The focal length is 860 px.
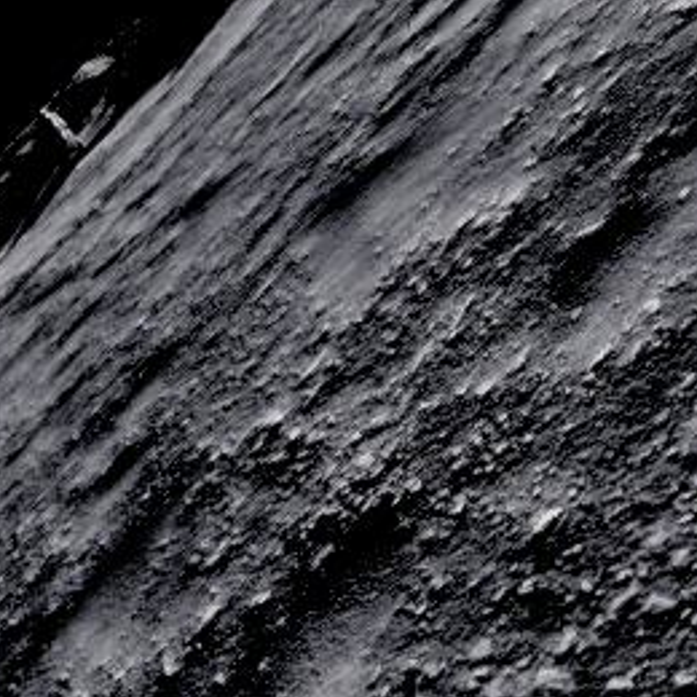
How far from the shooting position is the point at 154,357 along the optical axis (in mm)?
6898

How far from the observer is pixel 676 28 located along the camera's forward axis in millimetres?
3387

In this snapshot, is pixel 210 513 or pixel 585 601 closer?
pixel 585 601

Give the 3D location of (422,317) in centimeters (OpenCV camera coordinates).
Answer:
(32, -11, 361)

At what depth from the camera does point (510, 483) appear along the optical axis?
2.44 meters

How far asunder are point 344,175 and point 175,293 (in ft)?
7.77

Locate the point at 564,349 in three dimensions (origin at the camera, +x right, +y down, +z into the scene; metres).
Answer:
(0.68, 0.01, 2.64)

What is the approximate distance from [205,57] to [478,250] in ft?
90.2

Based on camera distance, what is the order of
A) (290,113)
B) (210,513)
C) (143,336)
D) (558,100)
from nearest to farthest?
(558,100), (210,513), (143,336), (290,113)

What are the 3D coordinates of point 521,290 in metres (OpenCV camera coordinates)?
(0.64, -0.20, 3.09)

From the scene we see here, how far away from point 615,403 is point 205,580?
2.14 metres

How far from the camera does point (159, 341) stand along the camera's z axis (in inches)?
278

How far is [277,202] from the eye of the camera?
6.86 meters

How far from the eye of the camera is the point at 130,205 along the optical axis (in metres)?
14.4

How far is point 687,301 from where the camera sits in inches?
90.8

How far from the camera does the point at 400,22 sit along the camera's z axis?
7.41 metres

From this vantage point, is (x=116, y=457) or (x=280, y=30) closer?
(x=116, y=457)

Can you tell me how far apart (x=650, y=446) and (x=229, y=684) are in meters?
1.79

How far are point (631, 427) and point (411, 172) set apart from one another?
2.94 metres

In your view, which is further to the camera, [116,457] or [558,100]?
[116,457]

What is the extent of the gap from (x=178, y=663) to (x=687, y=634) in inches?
92.1

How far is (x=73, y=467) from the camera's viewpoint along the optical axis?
678cm

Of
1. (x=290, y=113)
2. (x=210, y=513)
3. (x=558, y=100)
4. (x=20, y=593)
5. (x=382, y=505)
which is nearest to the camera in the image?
(x=382, y=505)
